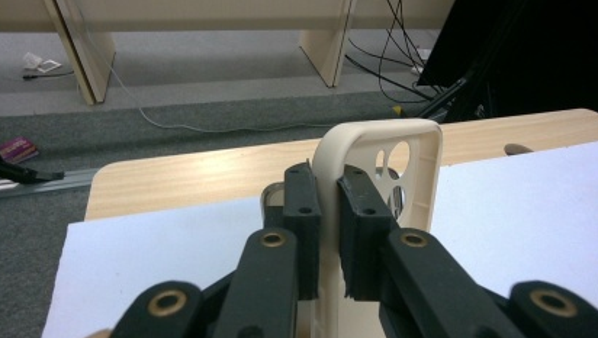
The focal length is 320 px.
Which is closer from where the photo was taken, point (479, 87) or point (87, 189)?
point (87, 189)

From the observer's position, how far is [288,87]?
1.747m

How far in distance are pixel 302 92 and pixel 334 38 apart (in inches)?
12.56

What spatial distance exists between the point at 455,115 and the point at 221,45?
1.466 meters

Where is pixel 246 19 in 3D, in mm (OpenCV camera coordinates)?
(-244, -688, 1441)

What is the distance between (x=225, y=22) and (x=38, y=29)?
2.405 ft

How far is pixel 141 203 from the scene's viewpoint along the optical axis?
12.76 inches

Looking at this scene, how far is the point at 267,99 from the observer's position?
1.644m

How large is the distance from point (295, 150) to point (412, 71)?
6.119 feet

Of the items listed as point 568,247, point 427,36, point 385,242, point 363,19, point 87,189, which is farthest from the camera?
point 427,36

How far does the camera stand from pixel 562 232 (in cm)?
32.6

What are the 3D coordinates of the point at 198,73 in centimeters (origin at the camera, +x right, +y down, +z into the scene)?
(-56.9, -54.0, 176.7)

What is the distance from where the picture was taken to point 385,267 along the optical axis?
7.3cm

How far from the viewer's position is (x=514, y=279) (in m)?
0.280

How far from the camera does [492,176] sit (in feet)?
1.245

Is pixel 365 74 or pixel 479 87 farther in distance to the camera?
pixel 365 74

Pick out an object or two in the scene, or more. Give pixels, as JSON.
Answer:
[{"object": "case", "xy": [418, 150]}]

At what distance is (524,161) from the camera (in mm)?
406
